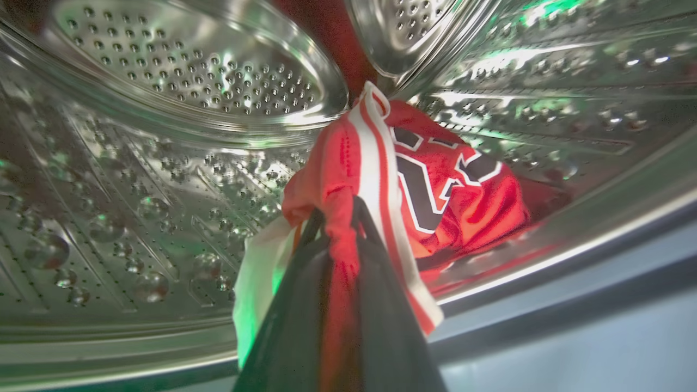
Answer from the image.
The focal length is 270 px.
Measured from the camera, pixel 589,298 is 0.135 meters away.
The Euclidean distance from pixel 609,374 to pixel 549,372 measures 0.025 meters.
Straight-line distance, pixel 493,263 to pixel 589,298: 0.051 meters.
The z-distance from the camera to pixel 485,342 is 0.153 meters.
Depth comparison of pixel 611,236 and pixel 493,263: the farther is pixel 493,263.
